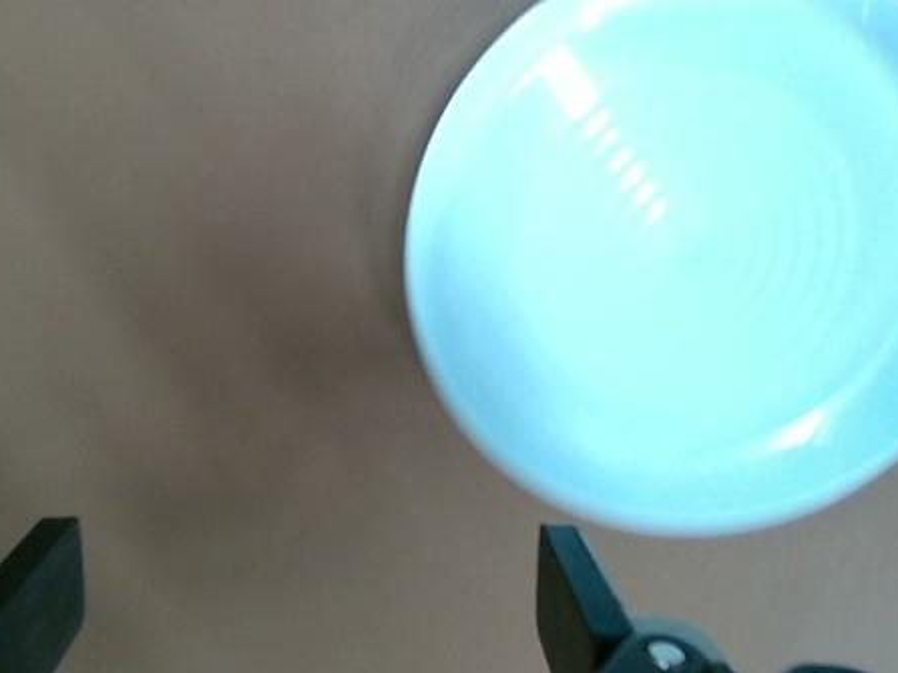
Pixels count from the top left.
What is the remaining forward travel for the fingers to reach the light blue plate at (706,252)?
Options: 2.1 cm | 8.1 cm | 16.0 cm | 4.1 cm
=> 8.1 cm
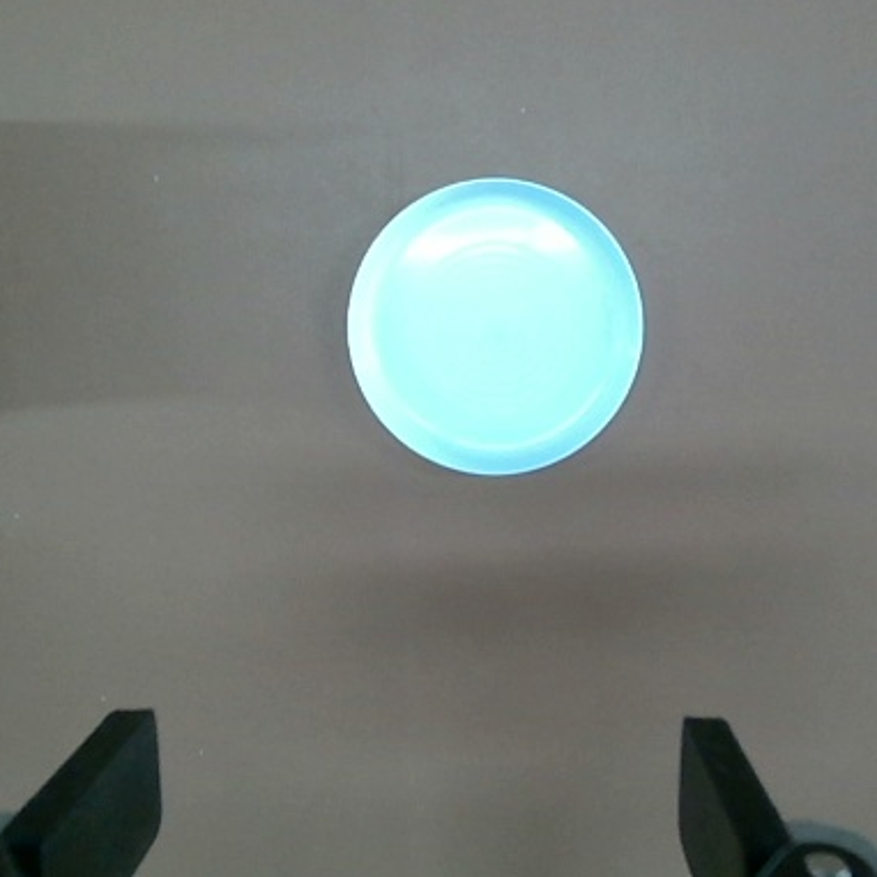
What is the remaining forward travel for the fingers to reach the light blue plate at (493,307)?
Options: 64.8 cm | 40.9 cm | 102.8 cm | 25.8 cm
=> 40.9 cm
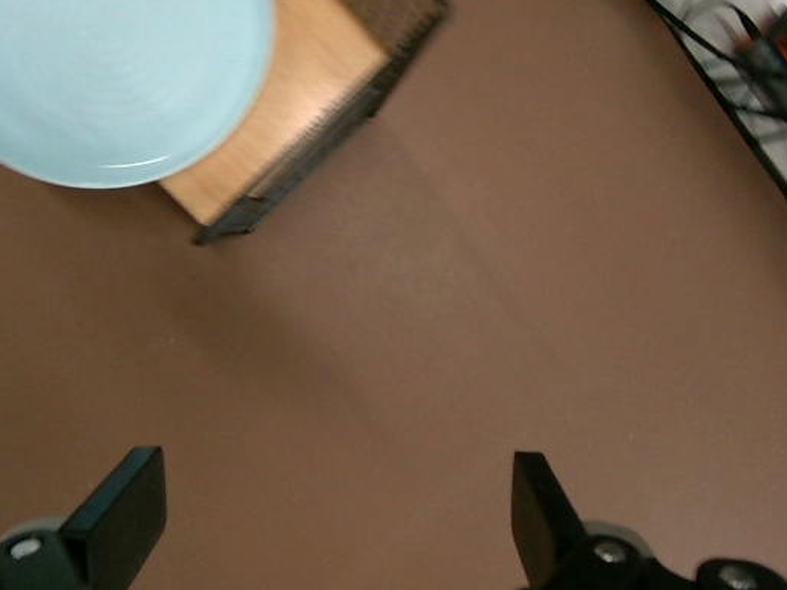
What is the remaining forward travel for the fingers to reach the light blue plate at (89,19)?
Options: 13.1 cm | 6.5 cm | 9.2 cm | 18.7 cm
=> 18.7 cm
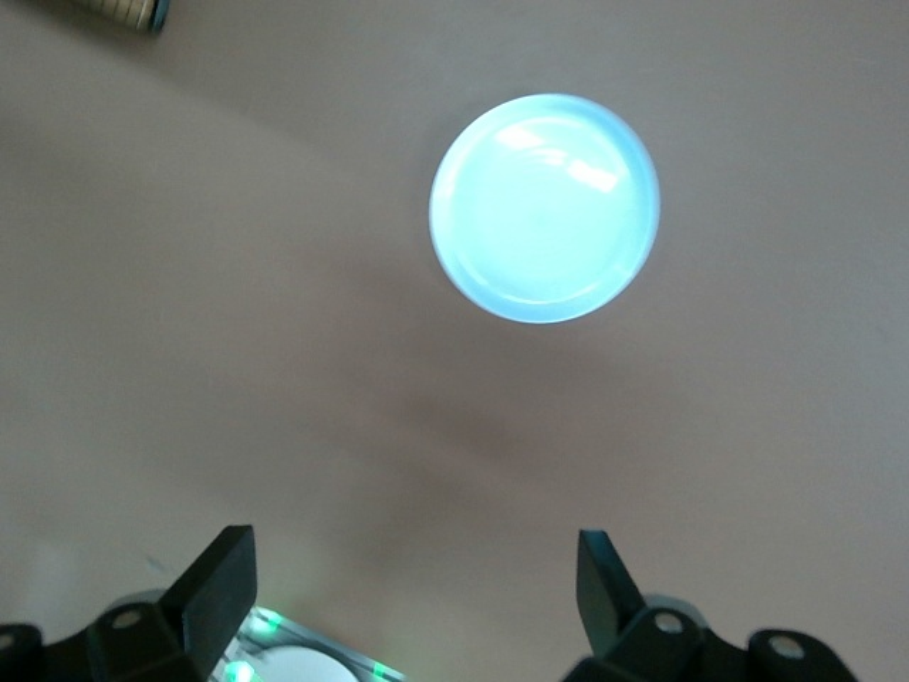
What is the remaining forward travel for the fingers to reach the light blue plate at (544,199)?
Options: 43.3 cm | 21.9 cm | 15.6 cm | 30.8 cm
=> 30.8 cm
